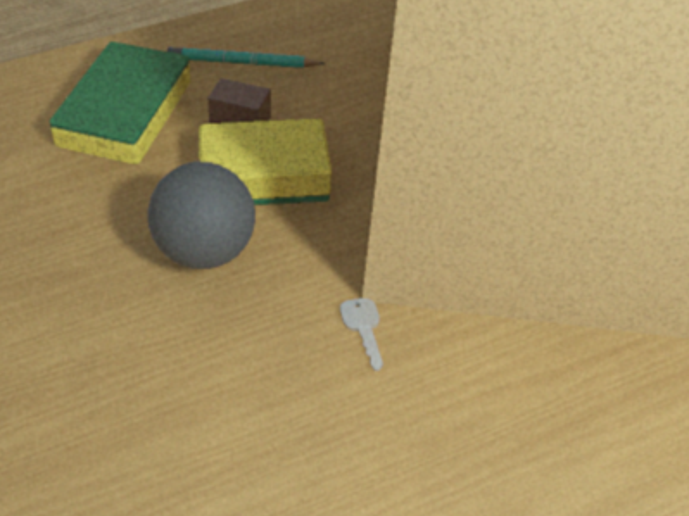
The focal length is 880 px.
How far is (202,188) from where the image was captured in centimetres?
51.2

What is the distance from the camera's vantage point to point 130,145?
0.606 m

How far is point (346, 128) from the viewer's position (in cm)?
65.6

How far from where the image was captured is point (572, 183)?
0.463 metres

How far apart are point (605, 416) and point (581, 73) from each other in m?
0.195

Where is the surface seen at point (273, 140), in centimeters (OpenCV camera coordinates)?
(-4.8, -7.9, 60.0)

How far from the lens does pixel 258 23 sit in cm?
74.2

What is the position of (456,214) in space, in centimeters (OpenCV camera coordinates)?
(5.9, -2.3, 48.6)

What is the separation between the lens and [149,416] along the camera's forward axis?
0.482 metres

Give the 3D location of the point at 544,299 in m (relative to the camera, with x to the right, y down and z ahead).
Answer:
(0.116, 0.024, 0.530)

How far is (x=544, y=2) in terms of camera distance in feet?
1.280

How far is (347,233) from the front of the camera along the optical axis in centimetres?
58.5

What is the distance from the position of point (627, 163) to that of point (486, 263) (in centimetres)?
9.8

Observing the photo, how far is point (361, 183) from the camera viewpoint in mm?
618
